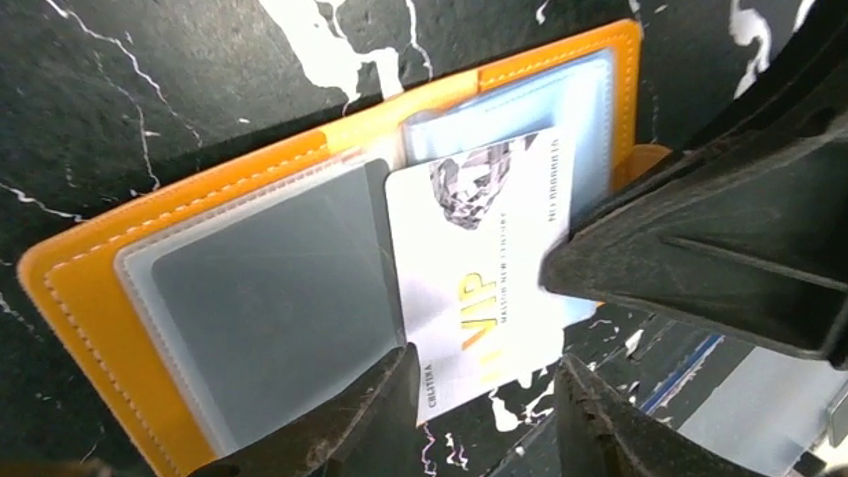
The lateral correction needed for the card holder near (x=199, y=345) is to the left.
